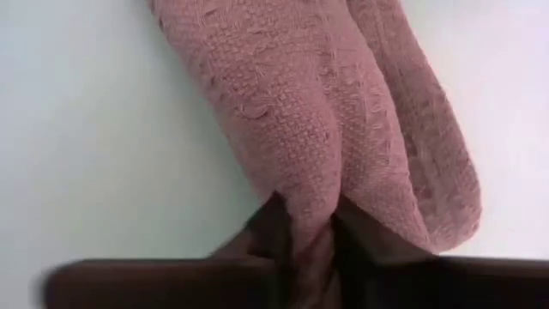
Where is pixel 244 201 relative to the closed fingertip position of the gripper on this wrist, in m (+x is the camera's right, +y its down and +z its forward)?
(-0.026, 0.005, 0.036)

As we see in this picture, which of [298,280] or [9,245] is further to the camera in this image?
[9,245]

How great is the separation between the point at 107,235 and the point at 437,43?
0.757 ft

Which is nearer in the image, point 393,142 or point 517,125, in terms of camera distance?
point 393,142

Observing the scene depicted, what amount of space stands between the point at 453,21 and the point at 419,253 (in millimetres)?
204

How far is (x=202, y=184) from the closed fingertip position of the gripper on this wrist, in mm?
57

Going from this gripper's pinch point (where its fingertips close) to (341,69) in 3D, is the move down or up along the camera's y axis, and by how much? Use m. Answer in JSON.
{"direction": "up", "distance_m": 0.051}

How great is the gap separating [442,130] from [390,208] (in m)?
0.050

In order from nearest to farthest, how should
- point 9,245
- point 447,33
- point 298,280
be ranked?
point 298,280 < point 9,245 < point 447,33

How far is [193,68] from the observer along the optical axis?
10.2cm

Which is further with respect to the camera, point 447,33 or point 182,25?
point 447,33

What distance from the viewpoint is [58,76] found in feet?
0.425

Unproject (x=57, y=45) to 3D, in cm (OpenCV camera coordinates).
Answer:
(-10.3, -5.2, 13.1)

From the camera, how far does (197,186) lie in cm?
14.0

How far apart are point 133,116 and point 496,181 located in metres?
0.236

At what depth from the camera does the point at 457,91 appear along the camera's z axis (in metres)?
0.193

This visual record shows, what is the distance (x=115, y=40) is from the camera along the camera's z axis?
13.7 cm

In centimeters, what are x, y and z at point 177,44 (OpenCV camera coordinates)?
(-3.6, -4.1, 10.3)

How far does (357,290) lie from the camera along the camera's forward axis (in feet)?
0.220

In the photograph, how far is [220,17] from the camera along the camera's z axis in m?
0.099

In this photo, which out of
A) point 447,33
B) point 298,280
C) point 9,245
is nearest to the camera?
point 298,280

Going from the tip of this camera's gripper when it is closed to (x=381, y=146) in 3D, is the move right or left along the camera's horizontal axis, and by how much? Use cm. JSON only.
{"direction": "right", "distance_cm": 3.0}

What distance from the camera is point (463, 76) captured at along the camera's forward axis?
19.6 cm

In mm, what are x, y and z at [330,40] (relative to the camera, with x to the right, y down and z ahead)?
(21, -44, 107)

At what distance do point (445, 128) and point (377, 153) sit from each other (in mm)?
48

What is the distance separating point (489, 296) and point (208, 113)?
0.132 meters

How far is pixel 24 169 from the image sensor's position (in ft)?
0.401
